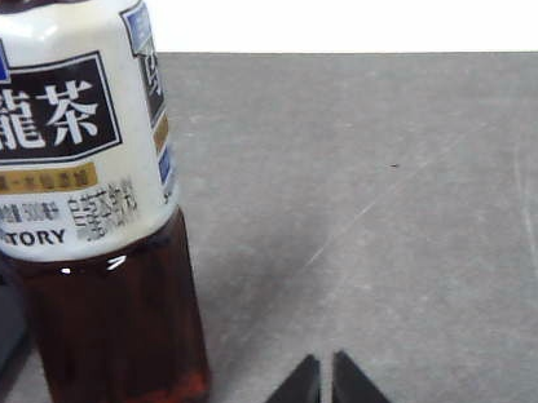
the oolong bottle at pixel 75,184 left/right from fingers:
Left 73mm
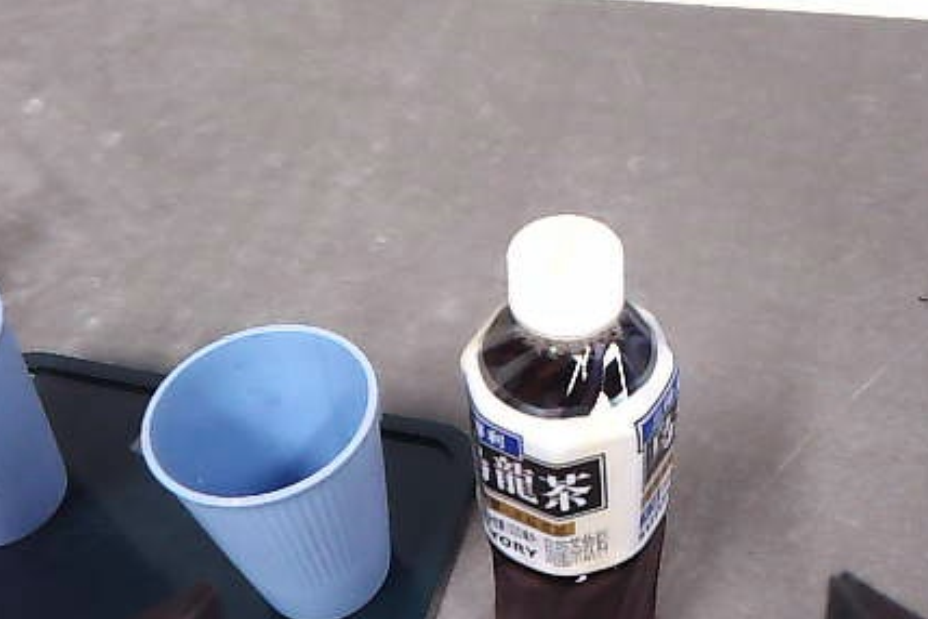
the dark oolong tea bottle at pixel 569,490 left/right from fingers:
Right 12mm
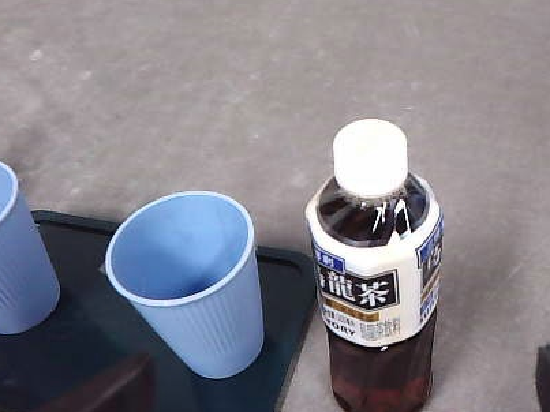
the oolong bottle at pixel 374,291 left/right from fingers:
Right 12mm
